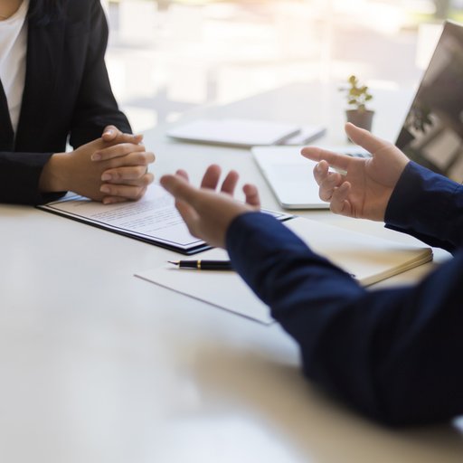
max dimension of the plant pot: 0.06 m.
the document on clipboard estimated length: 0.38 m.
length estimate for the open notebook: 0.40 m.
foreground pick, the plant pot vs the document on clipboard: The document on clipboard.
